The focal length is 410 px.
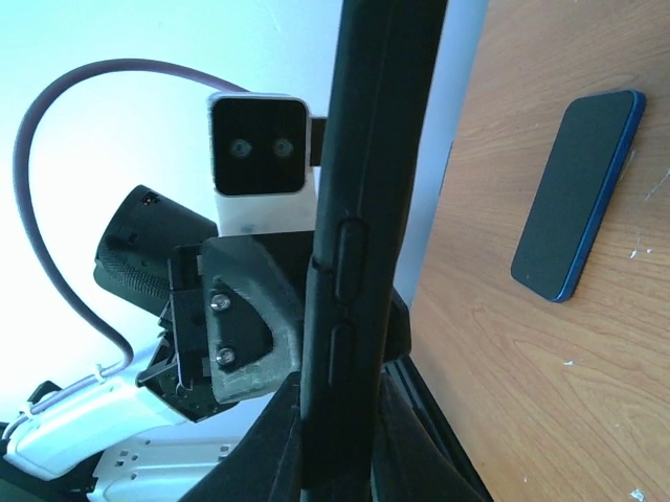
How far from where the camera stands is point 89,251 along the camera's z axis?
2.225 ft

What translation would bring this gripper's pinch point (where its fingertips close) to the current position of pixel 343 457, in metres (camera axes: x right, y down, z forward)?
(0.000, 0.003, -0.026)

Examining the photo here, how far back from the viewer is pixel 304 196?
0.19 metres

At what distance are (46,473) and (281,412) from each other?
40.7cm

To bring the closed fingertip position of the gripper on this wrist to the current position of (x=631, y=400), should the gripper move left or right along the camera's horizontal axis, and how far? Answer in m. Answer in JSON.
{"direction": "right", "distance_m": 0.160}

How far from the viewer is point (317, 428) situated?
6.8 cm

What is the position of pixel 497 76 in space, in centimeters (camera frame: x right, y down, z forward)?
(18.9, -20.0, 47.1)

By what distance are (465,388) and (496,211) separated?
0.18 meters

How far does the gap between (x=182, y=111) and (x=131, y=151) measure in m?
0.10

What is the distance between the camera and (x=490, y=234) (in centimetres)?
41.5

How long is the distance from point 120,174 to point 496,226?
567mm

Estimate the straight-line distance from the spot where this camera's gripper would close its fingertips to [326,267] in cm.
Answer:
4.6

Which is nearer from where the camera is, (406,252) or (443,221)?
(443,221)

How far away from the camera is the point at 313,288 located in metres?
0.06

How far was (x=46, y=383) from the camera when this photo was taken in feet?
1.30

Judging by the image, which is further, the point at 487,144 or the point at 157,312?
the point at 487,144

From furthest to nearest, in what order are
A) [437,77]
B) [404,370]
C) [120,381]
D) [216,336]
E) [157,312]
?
[437,77]
[404,370]
[120,381]
[157,312]
[216,336]

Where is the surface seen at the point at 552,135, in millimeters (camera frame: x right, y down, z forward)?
(183, -96, 342)

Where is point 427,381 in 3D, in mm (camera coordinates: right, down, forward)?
(114, 162, 499)

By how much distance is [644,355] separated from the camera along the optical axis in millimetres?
217

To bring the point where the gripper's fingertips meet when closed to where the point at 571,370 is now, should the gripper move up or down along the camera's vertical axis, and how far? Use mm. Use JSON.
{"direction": "down", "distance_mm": 48}

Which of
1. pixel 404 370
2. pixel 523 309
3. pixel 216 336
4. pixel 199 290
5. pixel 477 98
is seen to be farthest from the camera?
pixel 404 370

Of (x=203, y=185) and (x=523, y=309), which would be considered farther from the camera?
(x=203, y=185)

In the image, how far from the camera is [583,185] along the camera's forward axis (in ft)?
0.91

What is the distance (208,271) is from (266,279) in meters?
0.04

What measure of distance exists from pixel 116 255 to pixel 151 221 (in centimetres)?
2.7

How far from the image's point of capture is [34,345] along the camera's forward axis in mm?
704
